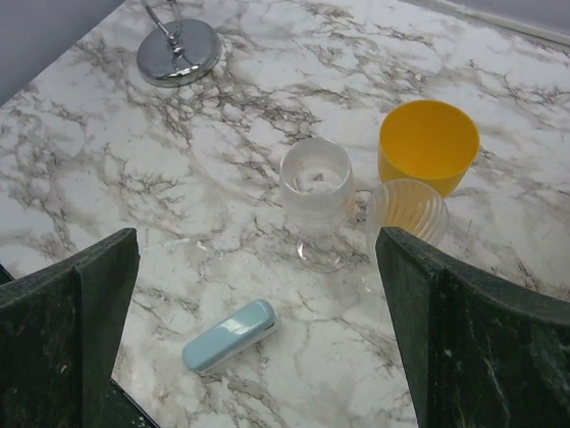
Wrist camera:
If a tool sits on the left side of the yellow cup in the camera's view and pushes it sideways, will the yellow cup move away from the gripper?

yes

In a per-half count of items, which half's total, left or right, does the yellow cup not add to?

left

